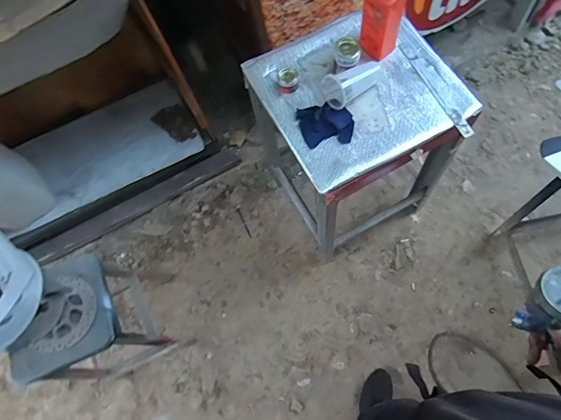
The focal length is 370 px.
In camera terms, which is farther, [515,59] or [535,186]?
[515,59]

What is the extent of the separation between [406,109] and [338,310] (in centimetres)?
87.2

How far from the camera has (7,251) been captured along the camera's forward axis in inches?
34.07

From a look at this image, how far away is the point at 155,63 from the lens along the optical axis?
172.1 cm

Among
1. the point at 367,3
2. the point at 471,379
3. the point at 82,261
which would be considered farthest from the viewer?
the point at 471,379

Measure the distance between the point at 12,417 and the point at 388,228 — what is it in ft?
5.563

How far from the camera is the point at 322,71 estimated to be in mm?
1068

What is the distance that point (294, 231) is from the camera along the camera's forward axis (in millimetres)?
1689

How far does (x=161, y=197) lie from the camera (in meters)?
1.724

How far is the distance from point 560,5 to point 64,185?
248.7 centimetres

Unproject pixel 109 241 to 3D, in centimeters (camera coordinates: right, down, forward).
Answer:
(-75.6, 14.0, 171.5)

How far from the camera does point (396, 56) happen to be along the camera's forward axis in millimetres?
1044

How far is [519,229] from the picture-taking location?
4.993ft

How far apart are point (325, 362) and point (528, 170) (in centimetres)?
122.1

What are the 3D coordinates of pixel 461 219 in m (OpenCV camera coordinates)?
(0.804, 0.041, 1.590)

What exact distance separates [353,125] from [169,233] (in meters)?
1.083

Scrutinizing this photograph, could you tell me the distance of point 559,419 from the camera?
0.329 meters

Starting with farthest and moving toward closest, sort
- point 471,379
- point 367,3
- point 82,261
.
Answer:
point 471,379, point 82,261, point 367,3

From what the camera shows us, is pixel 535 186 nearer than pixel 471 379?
No

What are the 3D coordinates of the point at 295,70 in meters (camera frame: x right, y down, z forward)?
(0.044, -0.388, 1.042)

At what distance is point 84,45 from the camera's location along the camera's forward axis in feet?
3.308

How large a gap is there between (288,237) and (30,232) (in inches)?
40.44

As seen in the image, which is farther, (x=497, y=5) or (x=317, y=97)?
(x=497, y=5)
